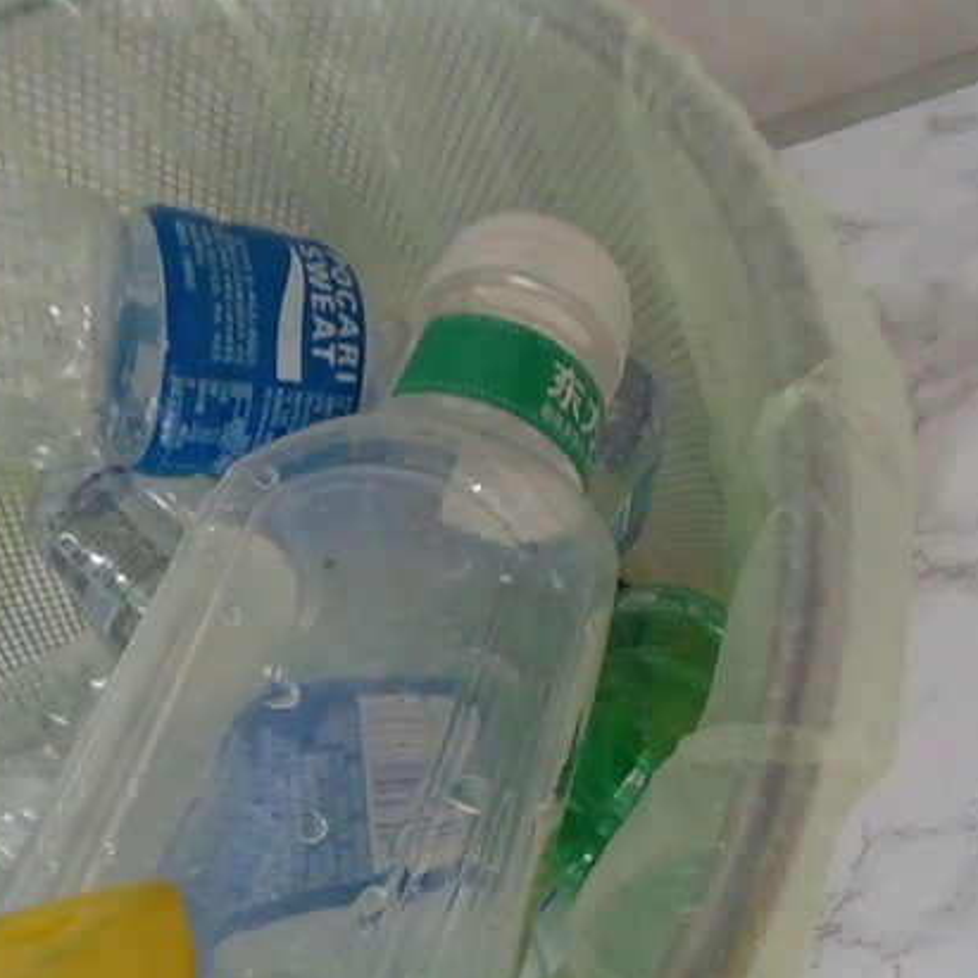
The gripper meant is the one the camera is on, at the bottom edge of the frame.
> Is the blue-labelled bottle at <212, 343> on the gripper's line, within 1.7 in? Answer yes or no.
no
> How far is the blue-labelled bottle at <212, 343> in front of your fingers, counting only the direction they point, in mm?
135 mm
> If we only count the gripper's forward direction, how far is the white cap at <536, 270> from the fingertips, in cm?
10.8 cm
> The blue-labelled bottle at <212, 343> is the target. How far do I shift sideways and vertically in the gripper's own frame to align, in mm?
left 89 mm / up 33 mm
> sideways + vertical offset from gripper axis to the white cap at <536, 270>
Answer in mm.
left 16 mm / up 51 mm
